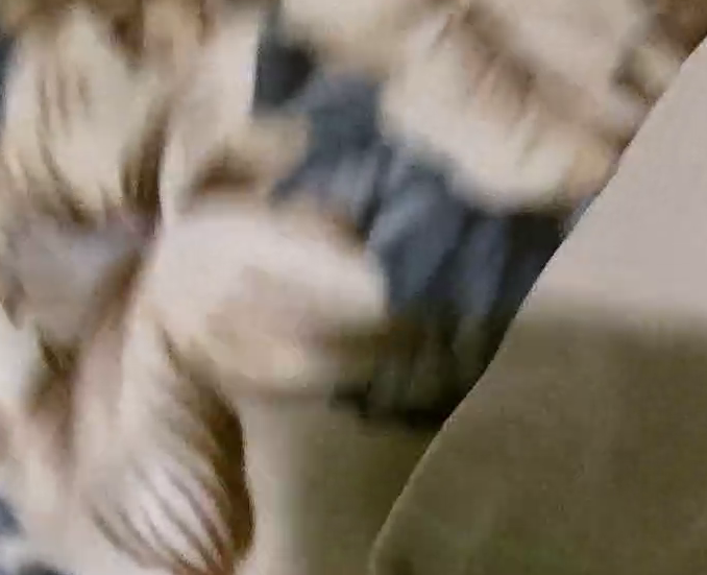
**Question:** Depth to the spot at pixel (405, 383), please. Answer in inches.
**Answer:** That's 5.6 in.

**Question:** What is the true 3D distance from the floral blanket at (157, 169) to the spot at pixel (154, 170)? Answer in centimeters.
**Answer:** I get 0.1 cm.

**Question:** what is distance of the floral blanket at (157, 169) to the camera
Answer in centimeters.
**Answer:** That's 16.6 cm.

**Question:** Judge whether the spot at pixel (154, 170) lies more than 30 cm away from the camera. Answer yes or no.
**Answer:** no

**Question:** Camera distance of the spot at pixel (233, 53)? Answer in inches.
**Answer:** Estimated at 7.0 in.

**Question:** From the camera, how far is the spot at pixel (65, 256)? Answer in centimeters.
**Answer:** It's about 16.1 cm away.

